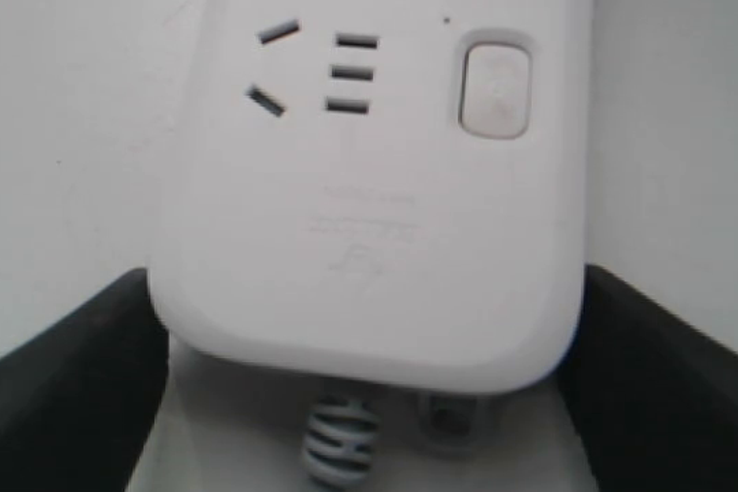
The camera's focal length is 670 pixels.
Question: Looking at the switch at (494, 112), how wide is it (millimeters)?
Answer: About 10 mm across.

